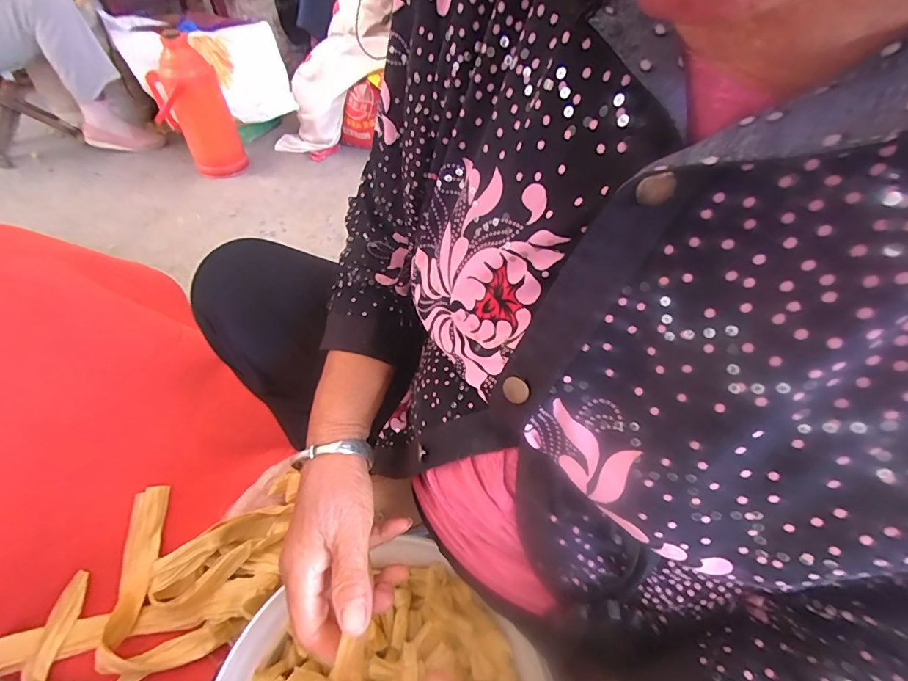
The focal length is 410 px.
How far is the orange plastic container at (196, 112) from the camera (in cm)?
121.3
